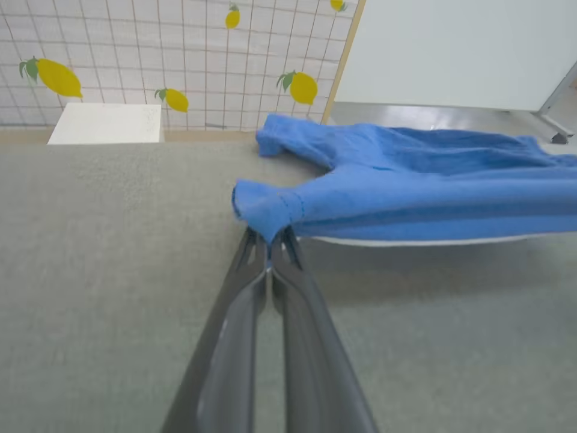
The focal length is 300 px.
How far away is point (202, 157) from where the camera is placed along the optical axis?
273 millimetres

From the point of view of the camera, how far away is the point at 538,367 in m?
0.194

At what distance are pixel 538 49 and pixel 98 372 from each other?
5.294 feet

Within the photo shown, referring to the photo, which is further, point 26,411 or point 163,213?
point 163,213

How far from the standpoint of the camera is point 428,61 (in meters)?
1.045

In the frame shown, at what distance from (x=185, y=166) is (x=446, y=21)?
1082mm

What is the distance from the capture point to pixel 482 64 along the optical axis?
1.124 metres

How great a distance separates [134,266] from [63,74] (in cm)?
68.3

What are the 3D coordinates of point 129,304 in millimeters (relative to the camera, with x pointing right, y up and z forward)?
(-92, -51, 162)

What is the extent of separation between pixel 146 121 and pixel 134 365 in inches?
25.60

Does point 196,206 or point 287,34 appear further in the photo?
point 287,34

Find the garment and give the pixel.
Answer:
(414, 187)

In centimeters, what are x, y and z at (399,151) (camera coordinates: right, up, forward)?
(11.5, 6.8, 31.7)

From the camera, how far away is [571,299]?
0.793 feet

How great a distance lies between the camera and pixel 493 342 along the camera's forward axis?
0.652ft

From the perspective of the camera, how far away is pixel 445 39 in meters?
0.998

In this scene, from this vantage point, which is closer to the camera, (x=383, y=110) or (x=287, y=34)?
(x=287, y=34)

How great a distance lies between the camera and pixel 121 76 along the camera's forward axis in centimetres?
63.5
